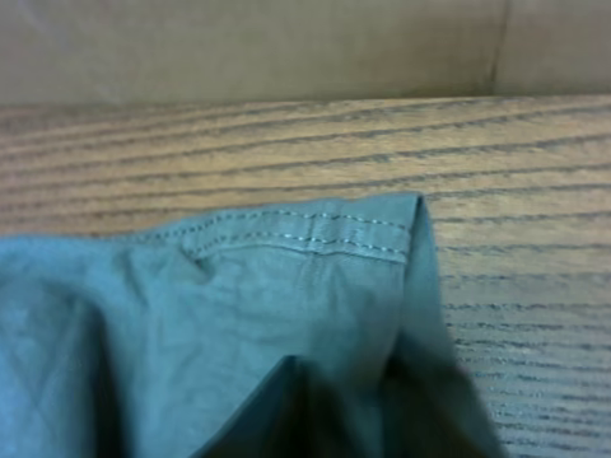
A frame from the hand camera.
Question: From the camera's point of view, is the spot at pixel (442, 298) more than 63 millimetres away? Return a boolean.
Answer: True

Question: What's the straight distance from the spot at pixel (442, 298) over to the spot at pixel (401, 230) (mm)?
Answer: It comes to 21 millimetres.

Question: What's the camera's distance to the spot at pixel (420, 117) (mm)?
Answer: Maybe 134 millimetres.

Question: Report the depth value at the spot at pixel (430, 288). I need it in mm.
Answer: Looks like 105 millimetres.

